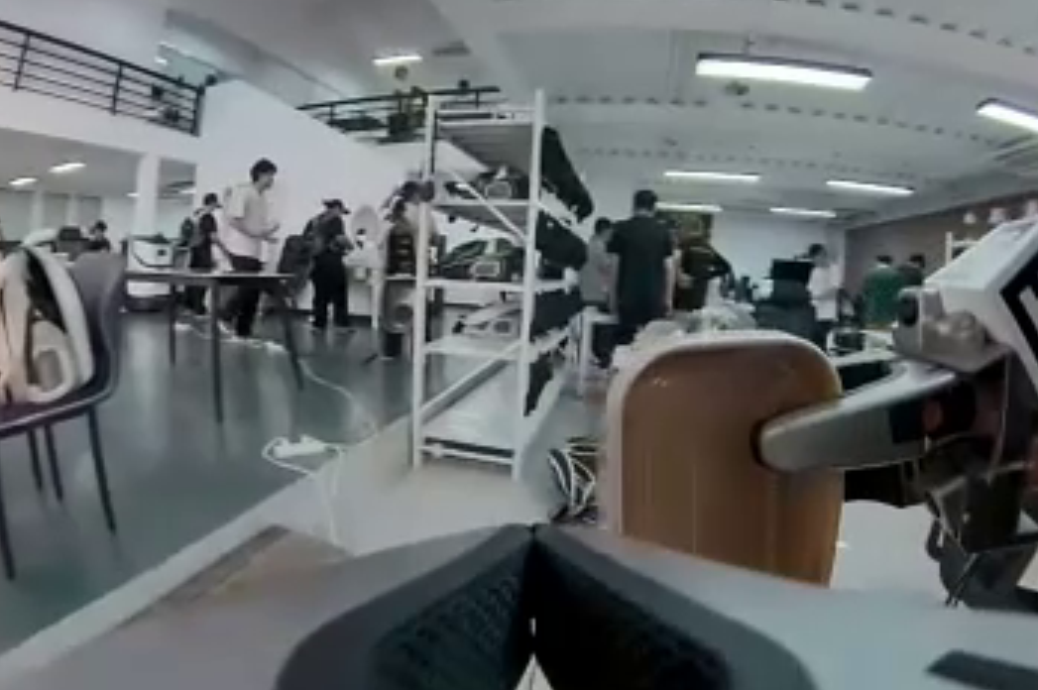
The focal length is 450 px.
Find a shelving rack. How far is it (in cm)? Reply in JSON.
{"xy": [474, 417], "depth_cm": 269.3}
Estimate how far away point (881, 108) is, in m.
3.22
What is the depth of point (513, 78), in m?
3.27
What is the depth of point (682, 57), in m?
3.12
